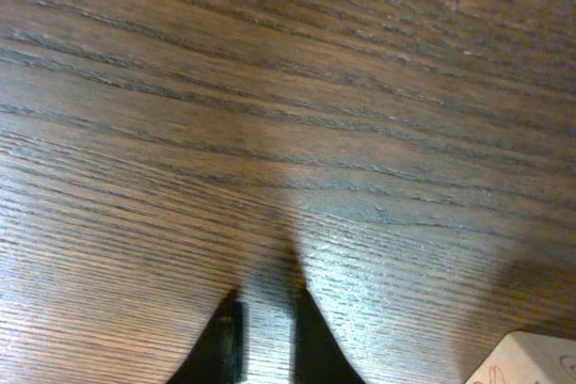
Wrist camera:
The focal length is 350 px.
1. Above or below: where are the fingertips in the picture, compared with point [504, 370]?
The fingertips appear above point [504, 370] in the picture.
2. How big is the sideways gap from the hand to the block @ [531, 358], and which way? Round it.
The TCP must translate sideways to align with the block @ [531, 358], by 0.08 metres to the right.
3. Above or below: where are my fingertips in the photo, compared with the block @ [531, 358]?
The fingertips appear above the block @ [531, 358] in the photo.
